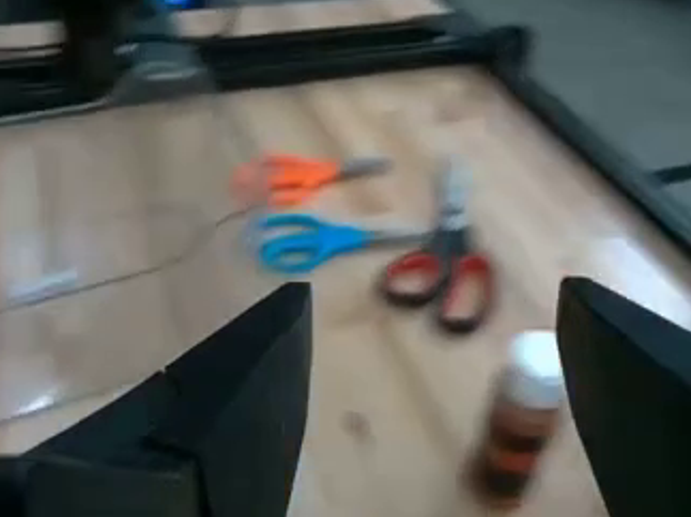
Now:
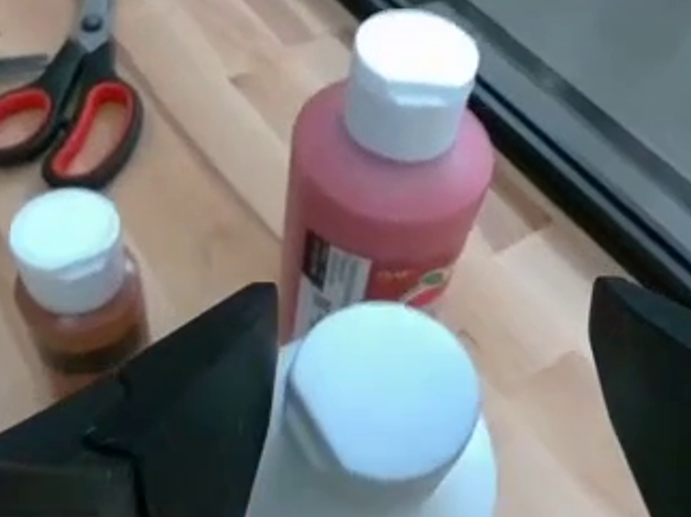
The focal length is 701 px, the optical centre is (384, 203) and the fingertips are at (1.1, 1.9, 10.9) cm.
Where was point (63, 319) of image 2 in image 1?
[529, 412]
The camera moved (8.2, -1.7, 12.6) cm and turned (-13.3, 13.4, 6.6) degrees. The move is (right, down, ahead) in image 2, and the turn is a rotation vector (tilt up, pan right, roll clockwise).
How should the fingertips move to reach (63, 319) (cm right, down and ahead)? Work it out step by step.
Match in image 1: (529, 412)
Lens distortion: small
Without the rotation = (529, 412) rotated by (13.3, -13.4, -6.6) degrees = (373, 233)
Disparity in x = 373 - 63 = 310 px
Pixels from centre = 373 - 384 = -11 px
Depth = (focal length * move right - pixels from centre * move ahead) / disparity = (701 * 8.2 - (-11) * 12.6) / 310 = (5748.2 - (-138.6)) / 310 = 5886.8 / 310 = 19.0 cm
Right of the camera = (x - centre x) * depth / focal length = (63 - 384) * 19.0 / 701 = -8.7 cm
Down from the camera = (y - centre y) * depth / focal length = (319 - 203) * 19.0 / 701 = 3.1 cm
Offset = (right, down, depth) - fingertips = (-8.7, 3.1, 19.0) - (1.1, 1.9, 10.9) = (-9.8, 1.2, 8.1) cm
Is that point where the fingertips would close? no
